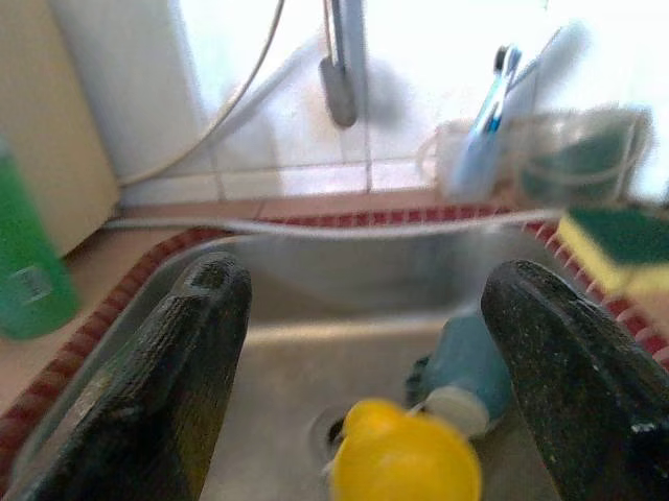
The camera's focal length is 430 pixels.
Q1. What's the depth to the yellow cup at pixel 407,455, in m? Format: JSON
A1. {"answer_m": 0.323}

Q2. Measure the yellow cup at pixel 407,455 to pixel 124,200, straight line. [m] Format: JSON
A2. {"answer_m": 0.440}

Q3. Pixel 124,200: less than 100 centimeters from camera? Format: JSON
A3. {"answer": true}

